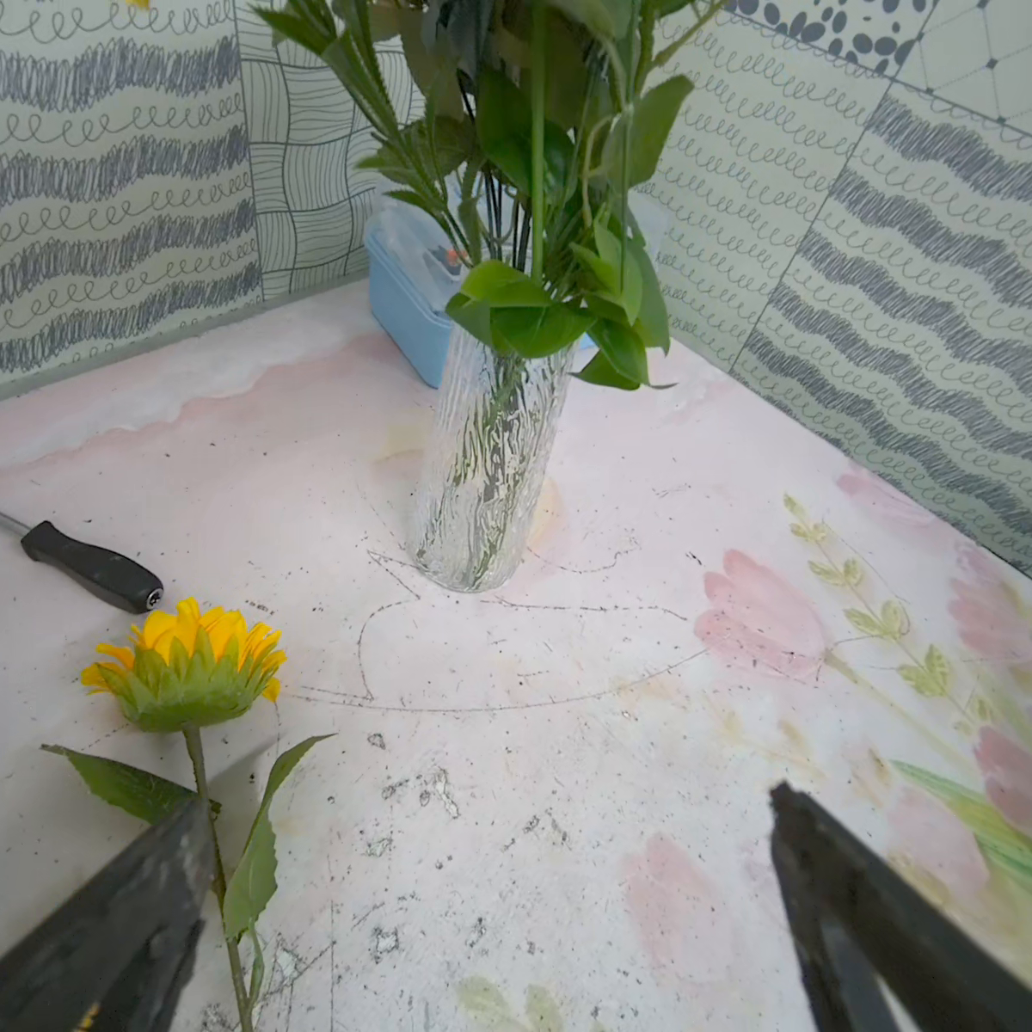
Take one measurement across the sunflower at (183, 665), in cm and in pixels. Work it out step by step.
Actual size ~ 5.8 cm
Edges: (162, 612), (207, 724)
Size in the image = sqrt((207 - 162)**2 + (724 - 612)**2) = 121 px
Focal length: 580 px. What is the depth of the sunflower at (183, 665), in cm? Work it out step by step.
Depth = focal length * actual size / size in the image = 580 * 5.8 / 121 = 27.8 cm
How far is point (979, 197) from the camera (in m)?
0.489
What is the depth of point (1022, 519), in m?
0.572
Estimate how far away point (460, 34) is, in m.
0.231
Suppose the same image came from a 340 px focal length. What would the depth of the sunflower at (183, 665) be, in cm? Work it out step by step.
Depth = focal length * actual size / size in the image = 340 * 5.8 / 121 = 16.3 cm
